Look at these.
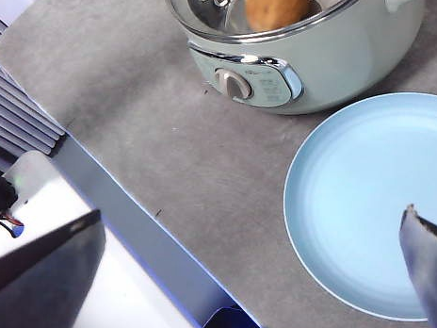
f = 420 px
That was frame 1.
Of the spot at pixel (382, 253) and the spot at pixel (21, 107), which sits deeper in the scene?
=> the spot at pixel (21, 107)
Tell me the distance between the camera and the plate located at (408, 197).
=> 36.5cm
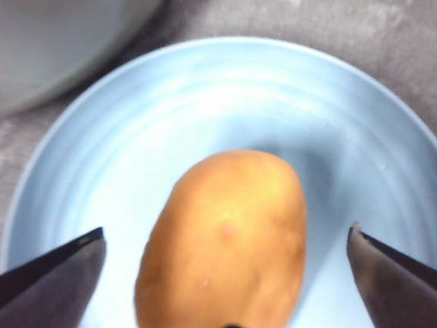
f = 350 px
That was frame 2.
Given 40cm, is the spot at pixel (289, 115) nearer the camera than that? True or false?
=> true
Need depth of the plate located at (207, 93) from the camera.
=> 17.1cm
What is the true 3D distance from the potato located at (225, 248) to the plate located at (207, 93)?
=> 8.7cm
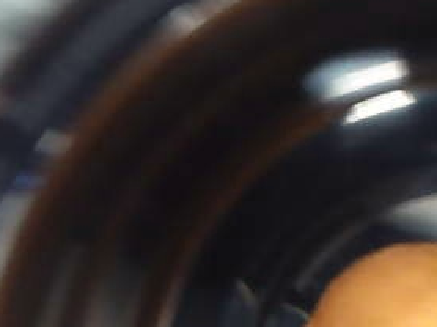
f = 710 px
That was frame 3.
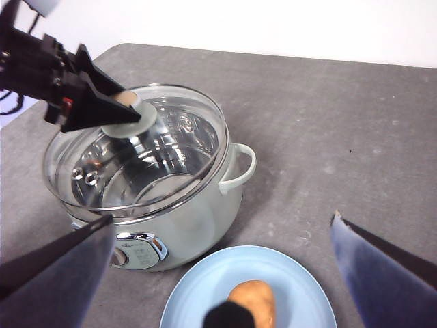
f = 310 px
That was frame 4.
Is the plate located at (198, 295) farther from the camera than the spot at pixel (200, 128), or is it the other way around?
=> the spot at pixel (200, 128)
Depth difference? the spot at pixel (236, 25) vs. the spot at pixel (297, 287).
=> 40.1cm
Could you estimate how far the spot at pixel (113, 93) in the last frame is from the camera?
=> 40.6cm
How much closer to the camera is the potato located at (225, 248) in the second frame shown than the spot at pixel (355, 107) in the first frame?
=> 29.0cm
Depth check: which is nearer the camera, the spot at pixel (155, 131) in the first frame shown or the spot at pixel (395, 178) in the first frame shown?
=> the spot at pixel (395, 178) in the first frame shown
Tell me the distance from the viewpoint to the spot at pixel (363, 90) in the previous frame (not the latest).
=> 21.3cm
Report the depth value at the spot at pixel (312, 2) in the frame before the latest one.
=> 18.5cm
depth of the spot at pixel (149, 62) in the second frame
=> 16.1cm
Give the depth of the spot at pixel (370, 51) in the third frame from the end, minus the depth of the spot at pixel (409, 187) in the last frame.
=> -28.9cm
